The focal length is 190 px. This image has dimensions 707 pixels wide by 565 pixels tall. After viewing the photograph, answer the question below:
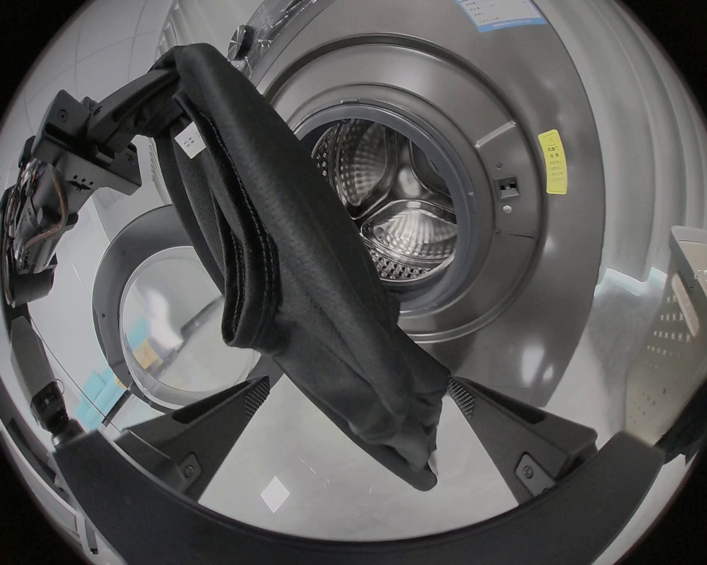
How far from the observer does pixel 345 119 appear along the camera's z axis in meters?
0.175

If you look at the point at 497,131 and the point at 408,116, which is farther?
the point at 408,116

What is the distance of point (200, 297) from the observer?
0.294 meters

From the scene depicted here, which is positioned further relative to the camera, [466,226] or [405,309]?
[405,309]

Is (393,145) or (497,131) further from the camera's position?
(393,145)

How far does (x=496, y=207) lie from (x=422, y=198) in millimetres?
336

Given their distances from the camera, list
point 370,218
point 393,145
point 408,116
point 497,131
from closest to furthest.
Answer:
point 497,131
point 408,116
point 393,145
point 370,218

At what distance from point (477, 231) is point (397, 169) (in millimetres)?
345

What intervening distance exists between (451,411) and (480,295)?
0.356 meters

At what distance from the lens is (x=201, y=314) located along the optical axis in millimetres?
300

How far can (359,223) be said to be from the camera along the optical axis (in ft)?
2.023

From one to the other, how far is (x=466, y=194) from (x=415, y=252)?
39.9cm

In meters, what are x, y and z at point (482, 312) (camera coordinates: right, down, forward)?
(0.175, 0.041, 0.230)

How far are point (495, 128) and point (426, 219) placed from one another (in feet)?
1.277

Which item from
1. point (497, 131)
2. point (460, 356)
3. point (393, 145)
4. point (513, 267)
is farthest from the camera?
point (393, 145)

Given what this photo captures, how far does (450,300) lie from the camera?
0.823 ft

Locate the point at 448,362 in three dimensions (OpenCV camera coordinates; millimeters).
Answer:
(177, 150, 321)

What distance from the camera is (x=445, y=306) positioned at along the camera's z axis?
0.261 m

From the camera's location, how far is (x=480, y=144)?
12.8 centimetres

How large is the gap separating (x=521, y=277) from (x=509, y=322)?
7.1 cm

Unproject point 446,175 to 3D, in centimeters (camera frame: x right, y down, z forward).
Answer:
(9.0, -10.4, 16.1)

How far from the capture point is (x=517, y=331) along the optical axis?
207 mm

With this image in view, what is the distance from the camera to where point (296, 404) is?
24.25 inches
